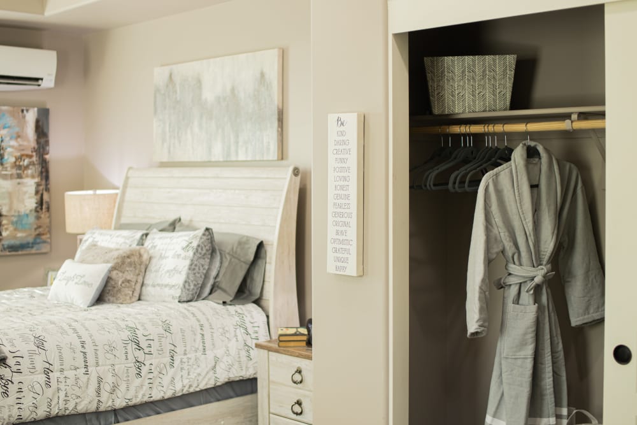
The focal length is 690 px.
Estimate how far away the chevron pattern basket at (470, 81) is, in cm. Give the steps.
Endpoints: (427, 83), (514, 80)
Actual span ≈ 32.5 cm
Apparent span = sqrt((514 - 427)^2 + (83 - 80)^2) = 87 px
Depth = focal length * actual span / apparent span = 690 * 32.5 / 87 = 257.8 cm
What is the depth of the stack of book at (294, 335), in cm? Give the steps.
Endpoints: (277, 337), (308, 336)
Actual span ≈ 14.6 cm
Apparent span = sqrt((308 - 277)^2 + (337 - 336)^2) = 31 px
Depth = focal length * actual span / apparent span = 690 * 14.6 / 31 = 325.0 cm
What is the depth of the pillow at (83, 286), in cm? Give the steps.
Endpoints: (54, 277), (103, 287)
Actual span ≈ 26.1 cm
Apparent span = sqrt((103 - 54)^2 + (287 - 277)^2) = 50 px
Depth = focal length * actual span / apparent span = 690 * 26.1 / 50 = 360.2 cm
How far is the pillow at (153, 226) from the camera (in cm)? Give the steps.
Endpoints: (118, 228), (180, 221)
Actual span ≈ 38.1 cm
Apparent span = sqrt((180 - 118)^2 + (228 - 221)^2) = 62 px
Depth = focal length * actual span / apparent span = 690 * 38.1 / 62 = 424.0 cm
